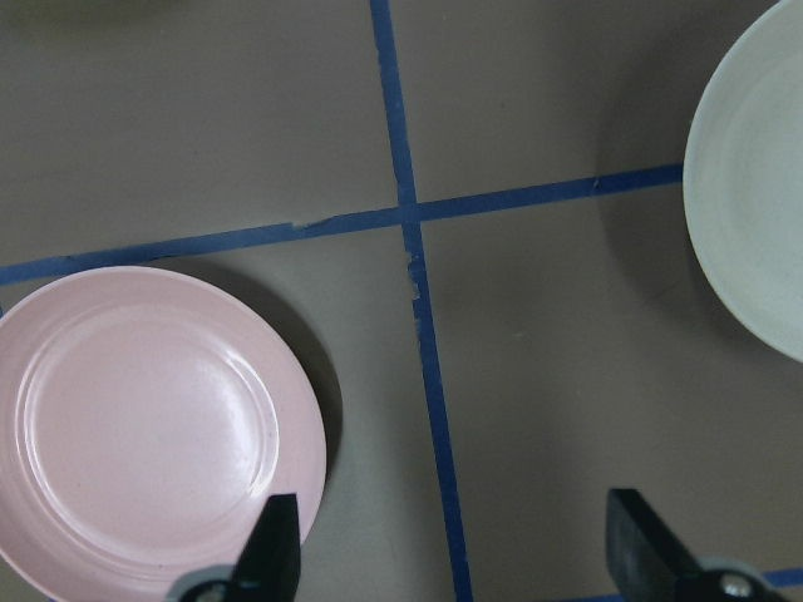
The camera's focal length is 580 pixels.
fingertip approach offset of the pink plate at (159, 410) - 15.9 cm
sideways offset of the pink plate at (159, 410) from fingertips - 14.8 cm to the left
